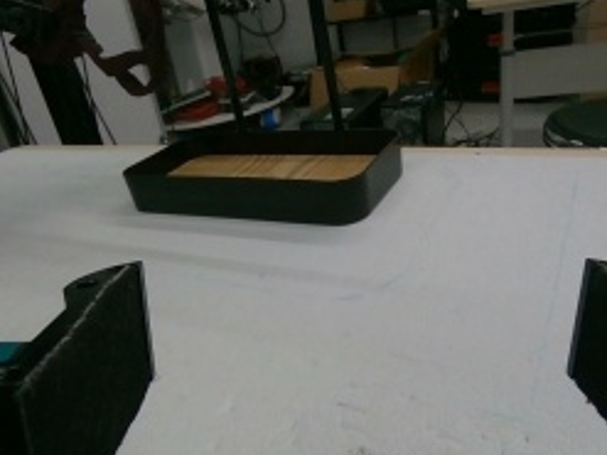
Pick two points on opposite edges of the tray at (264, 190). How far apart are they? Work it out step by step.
Actual size ≈ 19.9 cm
Edges: (126, 177), (396, 177)
Apparent size = 396 - 126 = 270 px
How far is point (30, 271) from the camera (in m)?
0.353
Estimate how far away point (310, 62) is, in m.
2.999
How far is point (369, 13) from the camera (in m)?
2.715
